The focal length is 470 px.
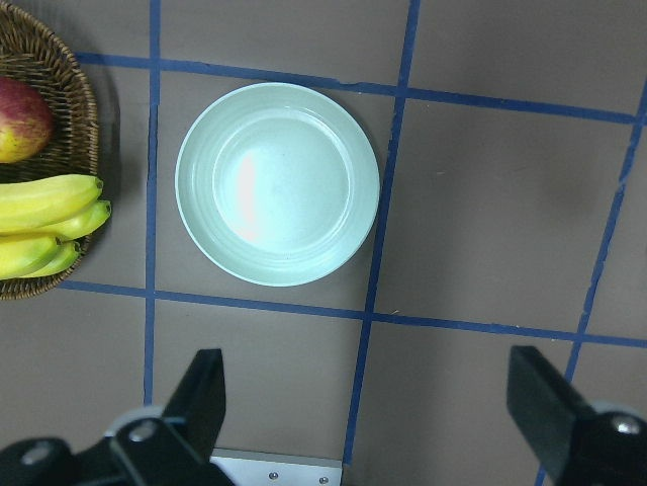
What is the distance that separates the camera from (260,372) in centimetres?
53.6

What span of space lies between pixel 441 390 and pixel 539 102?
32.6 cm

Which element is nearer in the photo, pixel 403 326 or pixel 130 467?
pixel 130 467

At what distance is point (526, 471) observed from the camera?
57.7 centimetres

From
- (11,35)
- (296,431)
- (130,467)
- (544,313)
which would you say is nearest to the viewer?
(130,467)

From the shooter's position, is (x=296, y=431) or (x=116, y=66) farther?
(x=296, y=431)

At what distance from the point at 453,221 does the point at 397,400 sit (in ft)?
0.717

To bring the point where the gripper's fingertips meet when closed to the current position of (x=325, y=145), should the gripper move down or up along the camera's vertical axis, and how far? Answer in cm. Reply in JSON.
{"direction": "up", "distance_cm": 13.2}

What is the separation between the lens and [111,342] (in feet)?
1.723

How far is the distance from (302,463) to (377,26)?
1.592 ft

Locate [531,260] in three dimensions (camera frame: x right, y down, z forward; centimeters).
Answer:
(21.2, 2.0, 50.3)

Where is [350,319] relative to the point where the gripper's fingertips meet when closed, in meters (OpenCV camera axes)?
(0.009, 0.047, 0.360)

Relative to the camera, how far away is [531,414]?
0.419 ft

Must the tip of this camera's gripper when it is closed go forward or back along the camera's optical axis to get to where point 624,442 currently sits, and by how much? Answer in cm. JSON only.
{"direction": "back", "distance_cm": 6.6}

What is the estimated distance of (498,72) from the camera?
45.0cm

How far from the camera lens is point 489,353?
1.749 ft

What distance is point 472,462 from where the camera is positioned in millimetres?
573

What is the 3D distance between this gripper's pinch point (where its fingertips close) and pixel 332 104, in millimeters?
323

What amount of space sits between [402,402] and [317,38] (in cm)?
40.2

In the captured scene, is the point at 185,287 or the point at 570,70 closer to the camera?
the point at 570,70

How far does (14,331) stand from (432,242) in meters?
0.467

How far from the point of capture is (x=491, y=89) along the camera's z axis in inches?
17.90

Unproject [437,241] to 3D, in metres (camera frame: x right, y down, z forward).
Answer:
(0.111, 0.000, 0.496)

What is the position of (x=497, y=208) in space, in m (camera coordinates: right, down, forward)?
(0.171, -0.034, 0.486)

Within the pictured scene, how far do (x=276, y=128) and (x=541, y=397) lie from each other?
1.251ft

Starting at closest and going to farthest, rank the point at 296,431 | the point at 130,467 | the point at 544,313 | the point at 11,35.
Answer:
the point at 130,467
the point at 11,35
the point at 544,313
the point at 296,431

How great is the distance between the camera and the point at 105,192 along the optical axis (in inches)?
18.88
